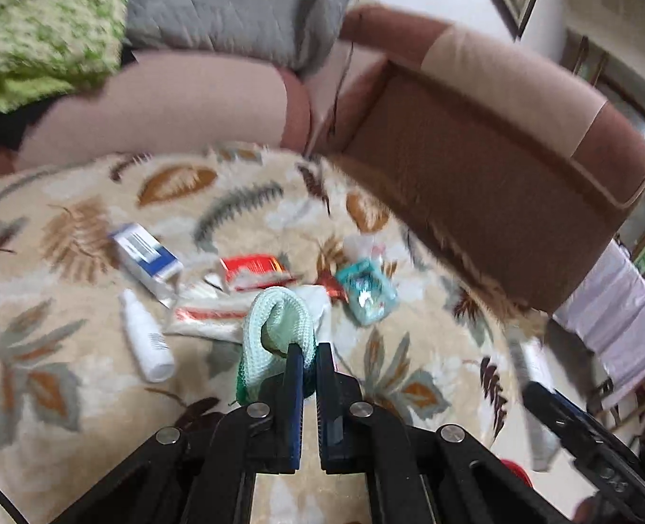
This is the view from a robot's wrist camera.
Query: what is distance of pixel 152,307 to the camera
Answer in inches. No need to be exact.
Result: 10 inches
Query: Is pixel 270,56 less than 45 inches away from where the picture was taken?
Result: Yes
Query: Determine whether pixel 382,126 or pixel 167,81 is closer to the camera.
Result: Pixel 167,81
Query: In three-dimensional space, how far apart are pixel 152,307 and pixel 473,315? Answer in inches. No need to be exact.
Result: 18 inches
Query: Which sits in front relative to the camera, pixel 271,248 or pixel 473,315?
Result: Pixel 271,248
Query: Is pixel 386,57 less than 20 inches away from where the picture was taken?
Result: No
